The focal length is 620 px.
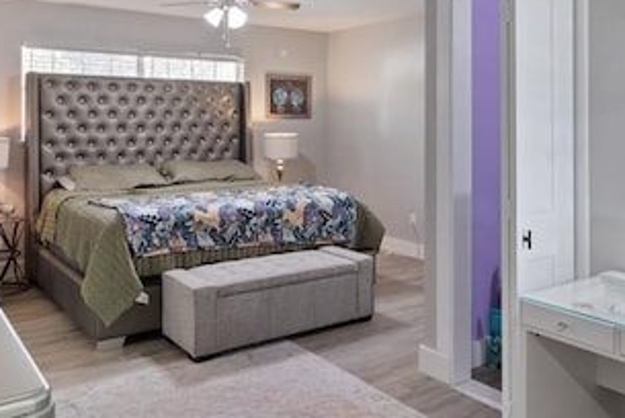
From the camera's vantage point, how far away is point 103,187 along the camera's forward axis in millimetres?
5124

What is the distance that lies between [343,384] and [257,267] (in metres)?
1.00

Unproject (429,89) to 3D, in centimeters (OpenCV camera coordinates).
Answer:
(62, -63, 316)

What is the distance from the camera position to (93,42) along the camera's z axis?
5.62 meters

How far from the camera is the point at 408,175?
6.08 m

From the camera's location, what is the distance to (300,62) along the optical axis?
6.81m

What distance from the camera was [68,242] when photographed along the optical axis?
4.36 m

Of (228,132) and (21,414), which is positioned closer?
(21,414)

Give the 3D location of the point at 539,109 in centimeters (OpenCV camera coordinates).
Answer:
(90, -40, 237)

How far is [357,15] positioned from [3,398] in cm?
541

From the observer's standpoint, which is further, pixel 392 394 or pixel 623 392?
pixel 392 394

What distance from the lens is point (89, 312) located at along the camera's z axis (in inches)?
156

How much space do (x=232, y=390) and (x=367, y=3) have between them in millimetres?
3417

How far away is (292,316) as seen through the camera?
392 cm

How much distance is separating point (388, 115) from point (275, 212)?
236cm

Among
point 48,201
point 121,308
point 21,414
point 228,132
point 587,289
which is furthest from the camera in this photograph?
point 228,132

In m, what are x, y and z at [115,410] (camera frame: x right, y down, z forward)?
(-0.89, 0.91, 3.09)

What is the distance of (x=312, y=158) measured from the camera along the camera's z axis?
708cm

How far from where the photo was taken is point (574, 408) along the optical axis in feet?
7.56

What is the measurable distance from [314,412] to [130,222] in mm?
1632

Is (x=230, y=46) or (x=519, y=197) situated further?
(x=230, y=46)

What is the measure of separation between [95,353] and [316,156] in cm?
381

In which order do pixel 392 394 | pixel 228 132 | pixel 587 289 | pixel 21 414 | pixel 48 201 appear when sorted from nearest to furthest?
pixel 21 414 < pixel 587 289 < pixel 392 394 < pixel 48 201 < pixel 228 132
